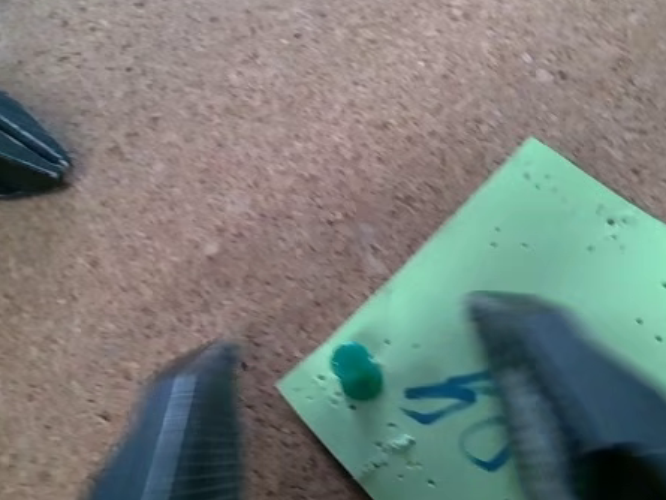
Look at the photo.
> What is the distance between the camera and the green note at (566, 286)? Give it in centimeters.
11.7 cm.
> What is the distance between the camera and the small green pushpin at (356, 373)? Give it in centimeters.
10.9 cm.
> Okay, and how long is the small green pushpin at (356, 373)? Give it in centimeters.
1.3 cm.
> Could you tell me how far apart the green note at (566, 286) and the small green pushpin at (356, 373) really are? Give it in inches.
1.8 in.
